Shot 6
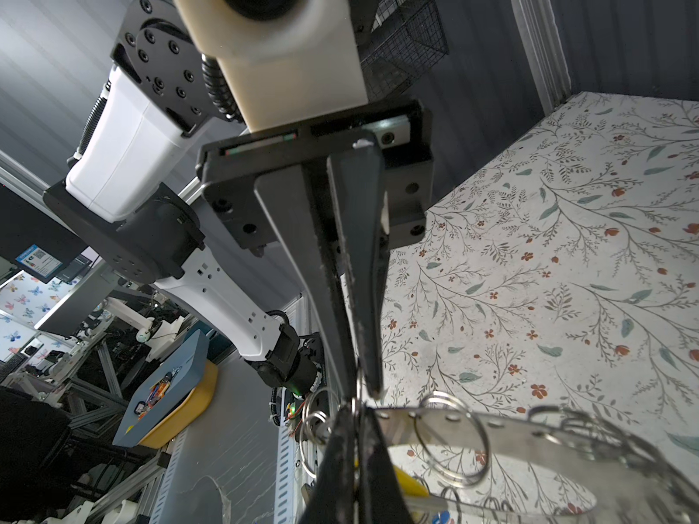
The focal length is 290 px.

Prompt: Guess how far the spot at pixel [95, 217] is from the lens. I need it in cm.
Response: 32.0 centimetres.

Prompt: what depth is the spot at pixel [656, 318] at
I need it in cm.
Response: 30.6 centimetres.

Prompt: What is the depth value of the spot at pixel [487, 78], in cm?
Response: 65.9 centimetres.

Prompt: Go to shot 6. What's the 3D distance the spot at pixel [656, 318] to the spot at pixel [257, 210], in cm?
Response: 41.6 centimetres.

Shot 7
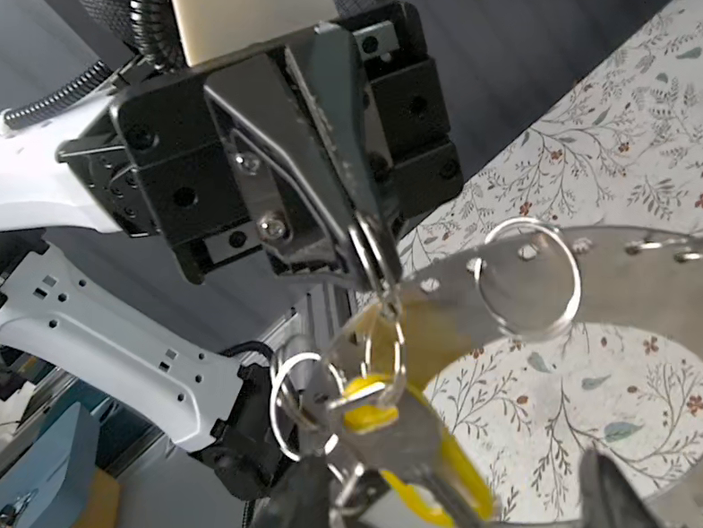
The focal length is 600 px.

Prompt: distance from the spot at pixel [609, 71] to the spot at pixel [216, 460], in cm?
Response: 58.0 centimetres.

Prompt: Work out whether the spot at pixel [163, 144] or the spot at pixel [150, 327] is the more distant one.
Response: The spot at pixel [150, 327].

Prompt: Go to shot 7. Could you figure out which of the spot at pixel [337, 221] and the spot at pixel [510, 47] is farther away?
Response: The spot at pixel [510, 47].

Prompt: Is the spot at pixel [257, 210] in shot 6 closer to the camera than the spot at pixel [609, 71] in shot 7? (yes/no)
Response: Yes.

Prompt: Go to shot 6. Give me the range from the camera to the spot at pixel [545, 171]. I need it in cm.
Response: 53.9 centimetres.

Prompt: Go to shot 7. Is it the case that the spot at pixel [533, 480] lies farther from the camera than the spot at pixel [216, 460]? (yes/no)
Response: No.

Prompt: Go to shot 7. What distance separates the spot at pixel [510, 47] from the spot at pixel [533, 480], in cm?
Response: 51.6 centimetres.

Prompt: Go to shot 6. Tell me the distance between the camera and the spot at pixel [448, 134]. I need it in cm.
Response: 70.5 centimetres.

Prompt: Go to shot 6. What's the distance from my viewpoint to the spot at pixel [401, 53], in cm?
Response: 57.2 centimetres.

